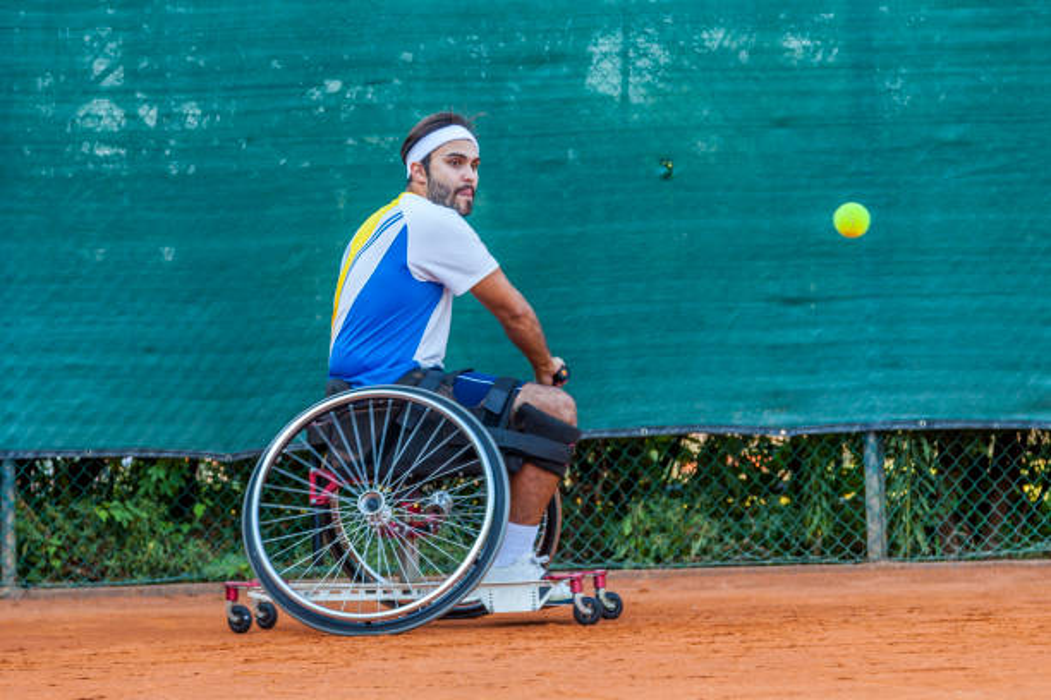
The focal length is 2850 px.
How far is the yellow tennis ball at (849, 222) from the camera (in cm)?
914.5
